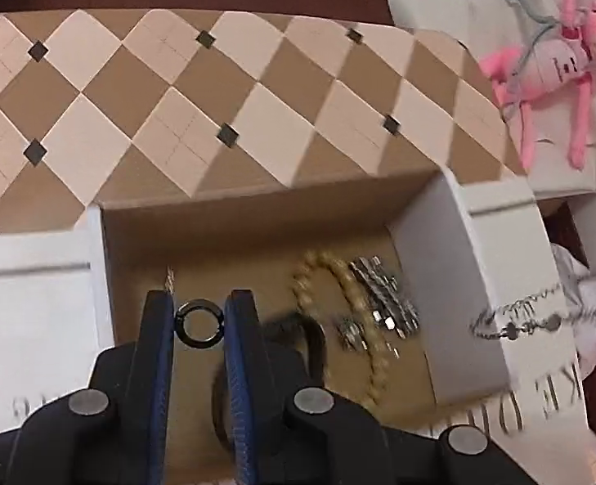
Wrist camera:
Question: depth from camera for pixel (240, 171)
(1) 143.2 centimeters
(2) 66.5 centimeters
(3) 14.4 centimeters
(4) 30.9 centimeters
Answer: 4

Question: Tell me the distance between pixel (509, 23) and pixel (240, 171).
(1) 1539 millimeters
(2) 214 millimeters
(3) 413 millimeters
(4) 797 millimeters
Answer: 4

